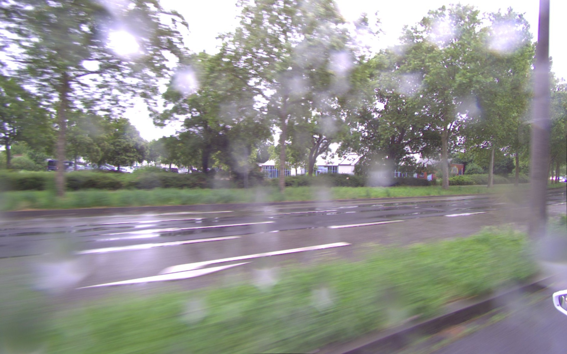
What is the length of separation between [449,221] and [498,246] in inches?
203

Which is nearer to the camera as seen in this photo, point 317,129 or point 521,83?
point 521,83

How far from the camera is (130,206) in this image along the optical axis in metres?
12.6

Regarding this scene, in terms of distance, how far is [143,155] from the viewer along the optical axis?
164 ft

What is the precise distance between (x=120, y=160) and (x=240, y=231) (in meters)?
46.8

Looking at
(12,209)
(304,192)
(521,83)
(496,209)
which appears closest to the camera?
(521,83)

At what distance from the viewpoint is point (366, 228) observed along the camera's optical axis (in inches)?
331

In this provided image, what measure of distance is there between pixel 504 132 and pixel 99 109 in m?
39.8

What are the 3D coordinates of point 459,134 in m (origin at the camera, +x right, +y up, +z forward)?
(22.60, 5.55, 37.78)

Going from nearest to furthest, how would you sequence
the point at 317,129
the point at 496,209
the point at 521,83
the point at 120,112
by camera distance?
the point at 521,83 < the point at 496,209 < the point at 120,112 < the point at 317,129

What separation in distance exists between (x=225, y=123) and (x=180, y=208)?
10.4 meters

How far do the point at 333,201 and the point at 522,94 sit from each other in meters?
12.6

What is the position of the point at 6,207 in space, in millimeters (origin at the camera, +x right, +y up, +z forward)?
(-10244, -989, 10669)

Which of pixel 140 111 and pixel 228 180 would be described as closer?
pixel 140 111

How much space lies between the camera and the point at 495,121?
3487 cm

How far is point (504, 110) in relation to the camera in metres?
26.6

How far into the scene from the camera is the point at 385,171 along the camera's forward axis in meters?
41.4

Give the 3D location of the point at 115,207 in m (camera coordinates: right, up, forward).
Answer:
(-7.19, -1.15, 12.31)

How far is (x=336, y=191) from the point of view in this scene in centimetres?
2011

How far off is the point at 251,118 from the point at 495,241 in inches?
735

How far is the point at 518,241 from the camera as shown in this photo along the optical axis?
5452 mm

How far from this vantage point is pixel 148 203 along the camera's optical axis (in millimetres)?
12841
